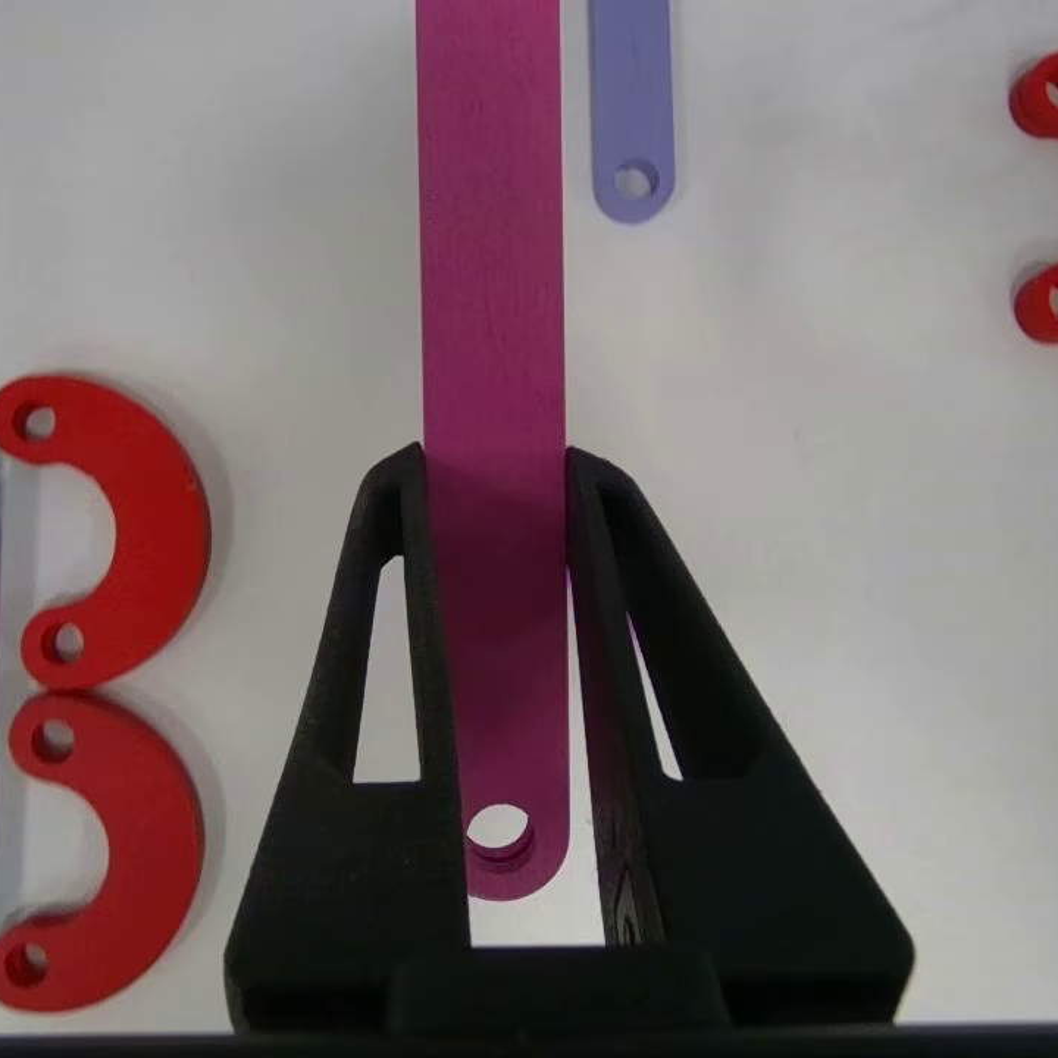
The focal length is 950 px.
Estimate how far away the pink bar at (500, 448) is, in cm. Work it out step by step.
Real size ≈ 1.8 cm
Opposite edges: (426, 450), (565, 447)
Size in pixels = √((565 − 426)² + (450 − 447)²) = 139 px
Depth = focal length × real size ÷ size in pixels = 950 × 1.8 ÷ 139 = 12.3 cm
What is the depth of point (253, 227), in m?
0.23
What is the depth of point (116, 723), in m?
0.22
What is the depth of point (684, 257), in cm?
22.8
